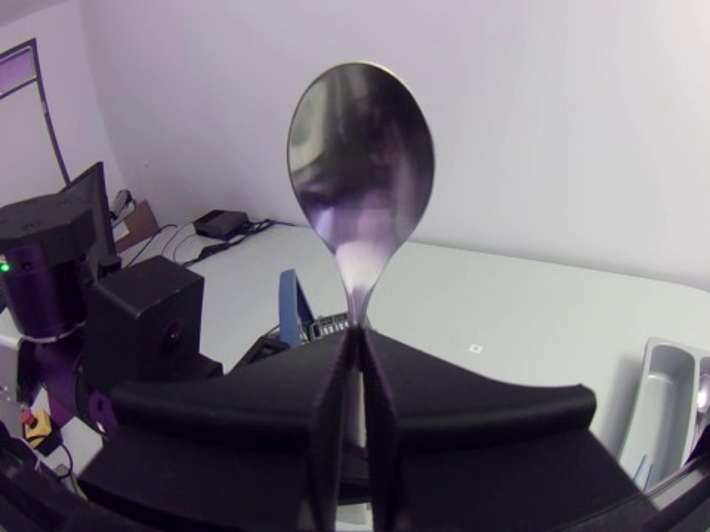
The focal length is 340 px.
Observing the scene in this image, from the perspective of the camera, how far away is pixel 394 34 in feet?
1.784

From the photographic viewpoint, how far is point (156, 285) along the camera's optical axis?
112 mm

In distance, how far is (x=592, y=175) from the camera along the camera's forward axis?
1.552 feet

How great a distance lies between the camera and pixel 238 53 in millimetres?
795

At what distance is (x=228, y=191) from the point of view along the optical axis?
120.9 centimetres

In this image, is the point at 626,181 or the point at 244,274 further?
the point at 244,274

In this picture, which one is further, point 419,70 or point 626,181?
point 419,70

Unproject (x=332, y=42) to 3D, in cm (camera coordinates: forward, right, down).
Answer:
(62.6, -5.3, -49.6)

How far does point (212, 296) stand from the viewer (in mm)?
791

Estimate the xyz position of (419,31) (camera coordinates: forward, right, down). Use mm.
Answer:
(513, 121, -439)

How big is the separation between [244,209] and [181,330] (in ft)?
3.779

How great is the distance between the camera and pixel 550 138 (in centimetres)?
49.0

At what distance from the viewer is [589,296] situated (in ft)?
1.599

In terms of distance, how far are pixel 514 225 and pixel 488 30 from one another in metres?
0.386

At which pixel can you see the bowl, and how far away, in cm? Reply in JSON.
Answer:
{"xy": [361, 148], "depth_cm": 8.3}

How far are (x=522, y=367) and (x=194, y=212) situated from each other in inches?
61.10

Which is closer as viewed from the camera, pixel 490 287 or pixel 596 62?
pixel 596 62

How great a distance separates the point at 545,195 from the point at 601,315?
24.8cm
